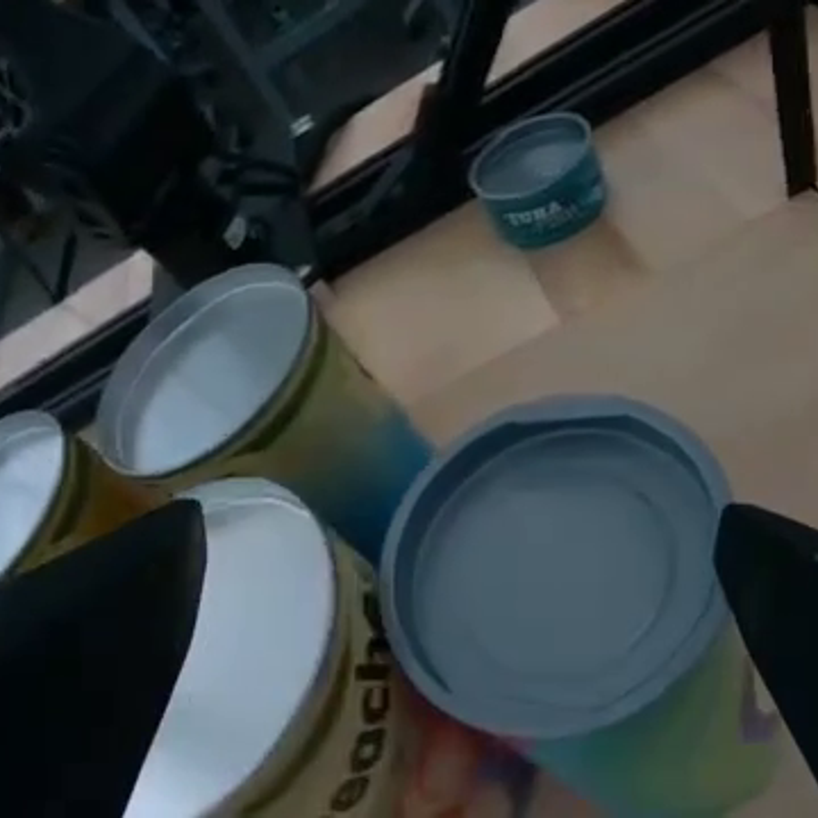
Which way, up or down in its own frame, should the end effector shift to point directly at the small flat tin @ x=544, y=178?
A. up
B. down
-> A
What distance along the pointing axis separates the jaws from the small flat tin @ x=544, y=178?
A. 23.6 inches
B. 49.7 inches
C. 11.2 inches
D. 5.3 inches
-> C
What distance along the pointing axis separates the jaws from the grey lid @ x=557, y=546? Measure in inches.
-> 0.7 inches
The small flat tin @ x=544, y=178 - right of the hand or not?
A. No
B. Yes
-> B
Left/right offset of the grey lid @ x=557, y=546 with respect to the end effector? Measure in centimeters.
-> right: 1.5 centimeters
